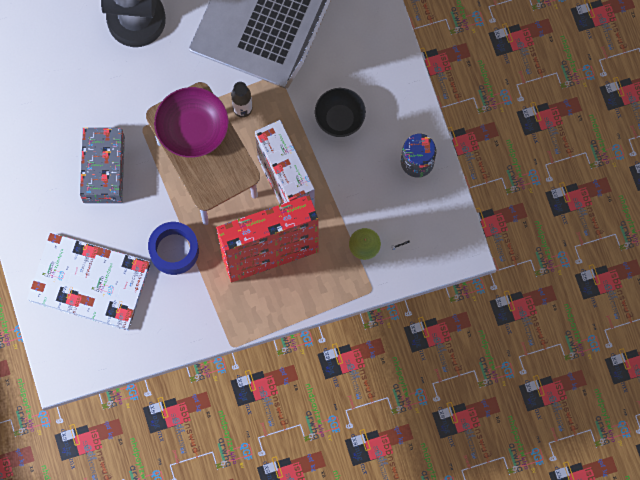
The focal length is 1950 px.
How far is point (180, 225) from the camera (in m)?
4.252
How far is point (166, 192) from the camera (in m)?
4.323
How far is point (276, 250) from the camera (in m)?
4.142
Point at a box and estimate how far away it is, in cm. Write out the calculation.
Pixel: (282, 164)
Edges: (263, 128), (297, 197)
Span in the image = √((297 - 263)² + (197 - 128)²) = 77 px
Physical span ≈ 16.8 cm
Distance from the camera = focal length × physical span / span in the image = 1950 × 16.8 / 77 = 425.5 cm
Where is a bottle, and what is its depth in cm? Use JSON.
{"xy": [241, 100], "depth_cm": 426.3}
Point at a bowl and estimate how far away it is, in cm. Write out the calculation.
Pixel: (191, 122)
Edges: (154, 122), (227, 122)
Span in the image = 227 - 154 = 73 px
Physical span ≈ 15.5 cm
Distance from the camera = focal length × physical span / span in the image = 1950 × 15.5 / 73 = 414.0 cm
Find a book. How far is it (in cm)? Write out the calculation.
Pixel: (89, 281)
Edges: (38, 266), (139, 296)
Span in the image = √((139 - 38)² + (296 - 266)²) = 105 px
Physical span ≈ 23.1 cm
Distance from the camera = focal length × physical span / span in the image = 1950 × 23.1 / 105 = 429.0 cm
